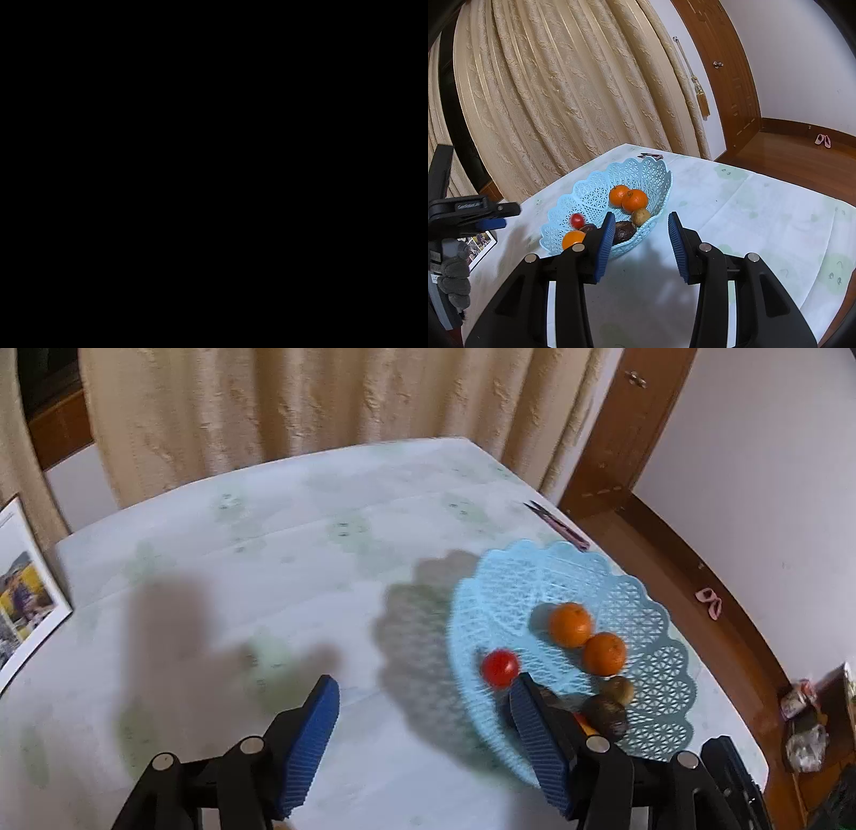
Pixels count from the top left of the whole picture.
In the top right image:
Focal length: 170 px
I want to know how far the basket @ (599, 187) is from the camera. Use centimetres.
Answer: 31.6 cm
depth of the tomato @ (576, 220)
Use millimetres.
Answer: 245 mm
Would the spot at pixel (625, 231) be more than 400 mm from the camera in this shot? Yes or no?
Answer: no
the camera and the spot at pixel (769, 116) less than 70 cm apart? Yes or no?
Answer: no
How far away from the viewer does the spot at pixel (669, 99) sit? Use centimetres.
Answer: 83.0 cm
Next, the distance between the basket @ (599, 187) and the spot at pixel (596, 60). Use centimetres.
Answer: 67.8 cm
